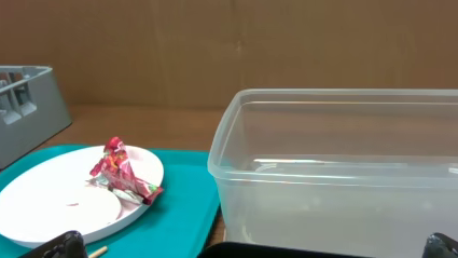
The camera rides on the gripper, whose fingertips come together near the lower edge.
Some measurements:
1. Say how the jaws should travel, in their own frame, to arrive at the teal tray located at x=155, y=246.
Left by 3.8 inches, down by 7.2 inches and forward by 7.5 inches
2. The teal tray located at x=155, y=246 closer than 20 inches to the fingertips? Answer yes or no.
Yes
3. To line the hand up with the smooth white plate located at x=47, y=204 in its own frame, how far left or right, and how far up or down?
Left by 9.4 inches and down by 7.2 inches
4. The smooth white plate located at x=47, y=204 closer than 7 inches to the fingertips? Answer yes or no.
No
